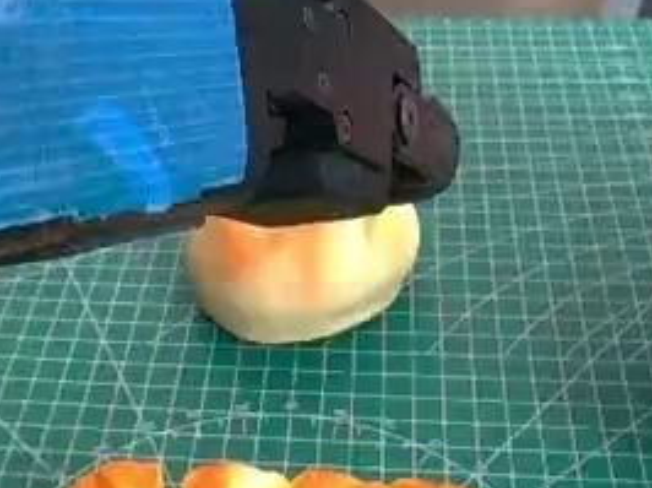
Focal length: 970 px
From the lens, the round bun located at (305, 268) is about 31 centimetres away.
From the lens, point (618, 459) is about 29 centimetres away.
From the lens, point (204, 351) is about 33 centimetres away.
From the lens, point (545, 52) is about 48 centimetres away.
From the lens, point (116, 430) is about 30 centimetres away.
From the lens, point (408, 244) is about 33 centimetres away.
